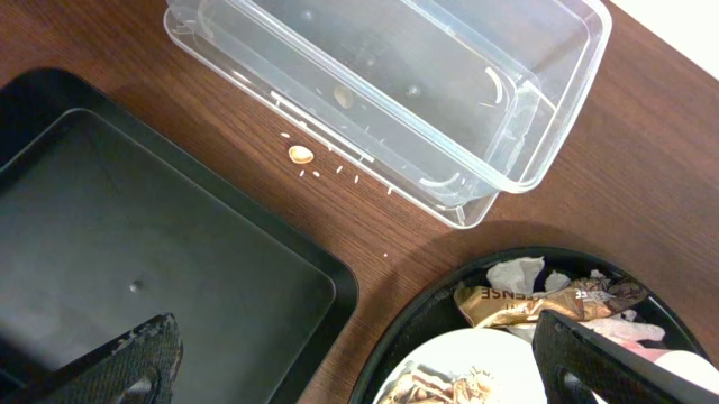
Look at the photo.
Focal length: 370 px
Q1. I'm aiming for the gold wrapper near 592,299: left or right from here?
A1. Right.

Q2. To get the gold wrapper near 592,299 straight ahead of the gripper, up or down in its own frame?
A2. Down.

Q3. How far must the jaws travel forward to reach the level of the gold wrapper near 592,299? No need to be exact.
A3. 15 cm.

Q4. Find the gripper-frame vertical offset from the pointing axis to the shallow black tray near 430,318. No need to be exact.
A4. 14 cm down.

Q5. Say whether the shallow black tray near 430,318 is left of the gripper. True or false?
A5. False.

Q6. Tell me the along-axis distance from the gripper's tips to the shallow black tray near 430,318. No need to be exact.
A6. 16 cm.

